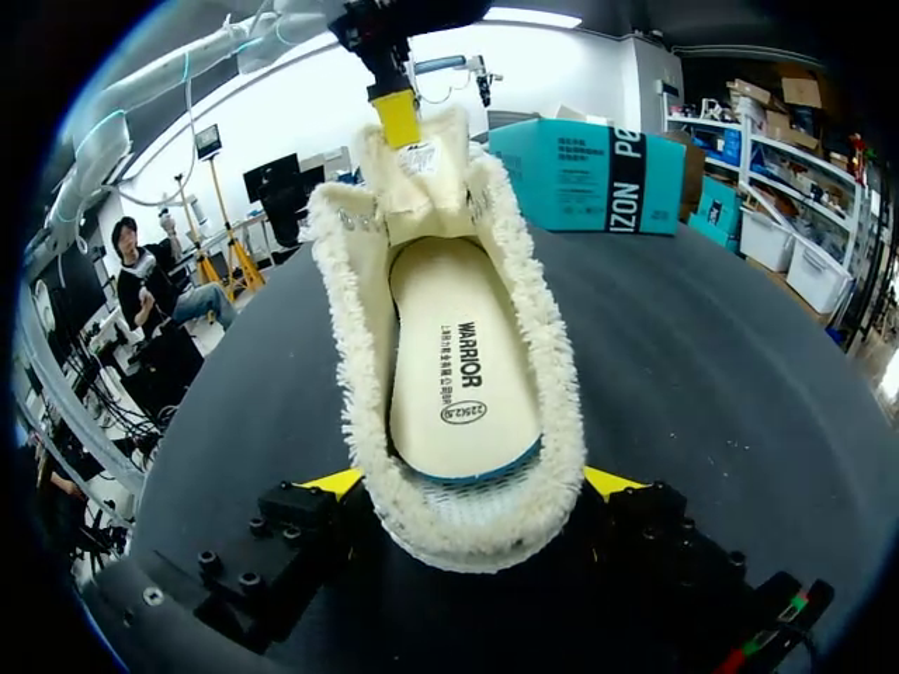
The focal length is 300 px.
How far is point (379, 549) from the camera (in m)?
0.090
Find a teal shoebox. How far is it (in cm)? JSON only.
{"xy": [582, 176], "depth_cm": 28.6}
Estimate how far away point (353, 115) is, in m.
2.111
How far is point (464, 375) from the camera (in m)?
0.111
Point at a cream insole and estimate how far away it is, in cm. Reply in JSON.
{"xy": [464, 410], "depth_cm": 10.2}
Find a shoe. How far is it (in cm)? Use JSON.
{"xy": [457, 378], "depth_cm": 11.0}
